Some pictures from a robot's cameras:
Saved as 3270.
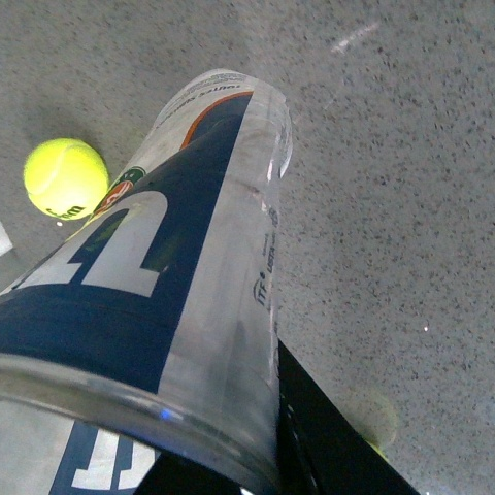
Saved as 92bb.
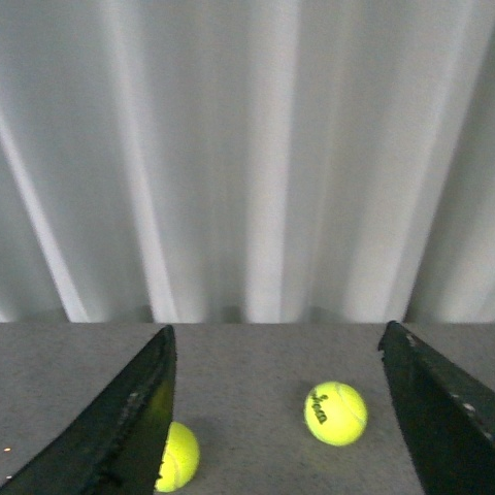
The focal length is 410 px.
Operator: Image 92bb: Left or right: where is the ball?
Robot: Right
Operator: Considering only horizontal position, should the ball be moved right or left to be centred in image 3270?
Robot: Right
